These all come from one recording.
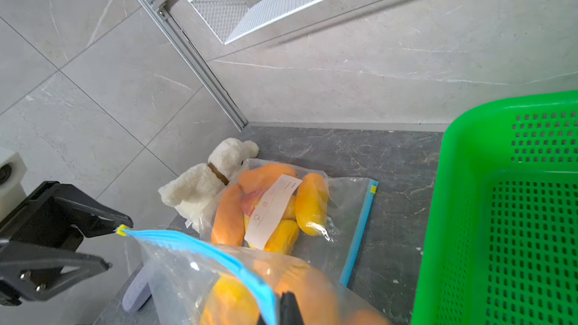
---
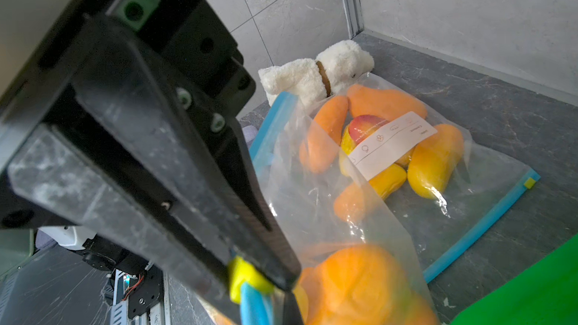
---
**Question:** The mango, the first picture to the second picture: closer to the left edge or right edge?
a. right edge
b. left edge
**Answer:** a

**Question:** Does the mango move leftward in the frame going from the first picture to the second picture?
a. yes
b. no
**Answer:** b

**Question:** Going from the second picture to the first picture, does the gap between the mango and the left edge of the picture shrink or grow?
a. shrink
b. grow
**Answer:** a

